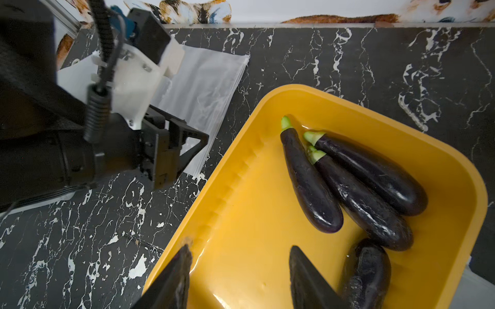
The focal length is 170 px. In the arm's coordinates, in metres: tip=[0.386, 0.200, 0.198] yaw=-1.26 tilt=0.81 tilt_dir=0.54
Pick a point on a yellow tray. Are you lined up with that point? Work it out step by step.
Yellow tray: pixel (254, 227)
Going straight down, the gripper lands at: (268, 231)
Error right in the picture ≈ -0.022 m
Error up in the picture ≈ 0.005 m
Picture right, in the arm's axes = (cos(yaw), sin(yaw)) = (cos(-1.26), sin(-1.26)) = (0.306, -0.952)
Picture up, in the arm's axes = (-sin(yaw), cos(yaw)) = (0.952, 0.306)
Move = error right × picture right + error up × picture up = -0.022 × (0.306, -0.952) + 0.005 × (0.952, 0.306) = (-0.002, 0.022) m
Target = tip + move = (0.386, 0.200) + (-0.002, 0.022) = (0.384, 0.222) m
Length of the move = √((-0.002)² + 0.022²) = 0.022 m
Lined up (within 0.02 m)? 0.022 ≥ 0.02, so no
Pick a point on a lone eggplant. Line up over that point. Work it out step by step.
Lone eggplant: pixel (366, 272)
Going straight down, the gripper lands at: (268, 231)
Error right in the picture ≈ 0.111 m
Error up in the picture ≈ -0.035 m
Picture right, in the arm's axes = (cos(yaw), sin(yaw)) = (cos(-1.26), sin(-1.26)) = (0.306, -0.952)
Picture up, in the arm's axes = (-sin(yaw), cos(yaw)) = (0.952, 0.306)
Move = error right × picture right + error up × picture up = 0.111 × (0.306, -0.952) + (-0.035) × (0.952, 0.306) = (0.001, -0.116) m
Target = tip + move = (0.386, 0.200) + (0.001, -0.116) = (0.387, 0.084) m
Length of the move = √(0.001² + (-0.116)²) = 0.116 m
Lined up to begin with (within 0.02 m)? 0.116 ≥ 0.02, so no
